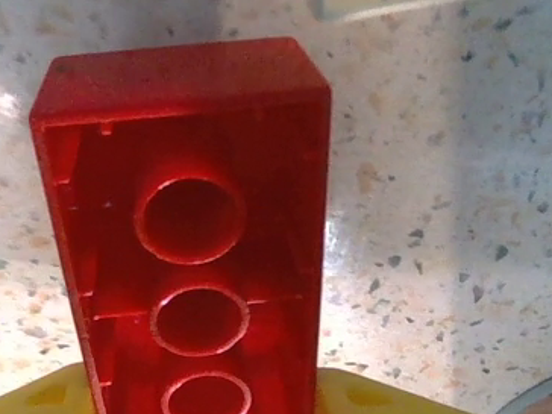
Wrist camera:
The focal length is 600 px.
**Question:** From this vantage point, how far off is the spot at (243,410)?
**Answer:** 8.5 cm

**Question:** Give me the range from the camera to the spot at (273,210).
**Answer:** 7.3 cm

**Question:** Give a pixel on a red lego brick, and its distance along the optical axis in cm.
**Answer:** (191,249), 7.0 cm

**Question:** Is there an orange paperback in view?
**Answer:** no

